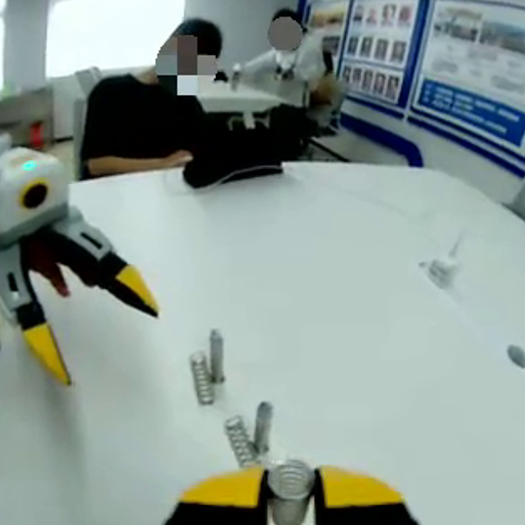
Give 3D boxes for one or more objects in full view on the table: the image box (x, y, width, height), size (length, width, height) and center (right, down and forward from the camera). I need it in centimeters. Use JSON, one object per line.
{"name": "metal pin", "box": [254, 401, 19, 55], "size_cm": [1.1, 1.0, 5.8], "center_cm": [-0.2, 12.4, 23.5]}
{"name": "metal pin", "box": [209, 329, 15, 54], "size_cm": [1.2, 0.6, 5.5], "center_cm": [-4.1, 8.4, 29.3]}

